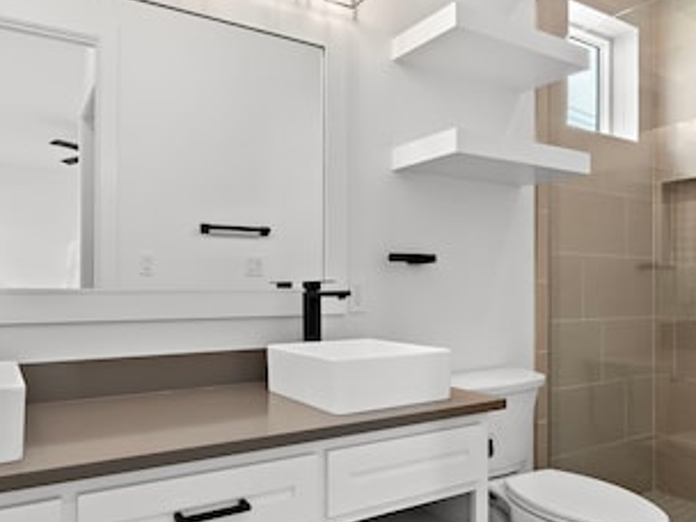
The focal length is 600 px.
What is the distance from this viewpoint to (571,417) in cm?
254

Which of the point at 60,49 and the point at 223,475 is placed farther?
the point at 60,49

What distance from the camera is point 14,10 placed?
144cm

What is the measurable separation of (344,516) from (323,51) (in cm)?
138

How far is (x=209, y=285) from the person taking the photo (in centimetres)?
169

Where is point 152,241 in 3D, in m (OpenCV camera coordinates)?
(-0.54, -0.05, 1.61)

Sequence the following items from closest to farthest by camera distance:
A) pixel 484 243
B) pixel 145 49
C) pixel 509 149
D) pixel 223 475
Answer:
pixel 223 475 < pixel 145 49 < pixel 509 149 < pixel 484 243

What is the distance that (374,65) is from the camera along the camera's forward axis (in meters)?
2.07

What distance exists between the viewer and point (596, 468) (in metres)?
2.55

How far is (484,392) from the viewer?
6.69 ft

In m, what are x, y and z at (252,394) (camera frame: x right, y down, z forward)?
(-0.26, 0.36, 1.56)

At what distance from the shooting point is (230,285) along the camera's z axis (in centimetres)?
173

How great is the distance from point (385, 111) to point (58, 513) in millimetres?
1598

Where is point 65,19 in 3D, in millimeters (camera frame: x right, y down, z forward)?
(-720, -608, 1502)

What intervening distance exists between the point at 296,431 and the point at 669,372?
78.3 inches

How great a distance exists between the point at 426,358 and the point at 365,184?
76 cm

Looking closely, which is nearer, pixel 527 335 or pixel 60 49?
pixel 60 49

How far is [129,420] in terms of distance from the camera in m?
1.25

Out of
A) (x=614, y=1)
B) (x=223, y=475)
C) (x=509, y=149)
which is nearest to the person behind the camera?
(x=223, y=475)

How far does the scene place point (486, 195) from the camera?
7.69 feet

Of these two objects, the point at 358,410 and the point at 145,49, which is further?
the point at 145,49

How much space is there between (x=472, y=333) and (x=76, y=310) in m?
1.42

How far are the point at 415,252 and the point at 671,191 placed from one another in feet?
3.83
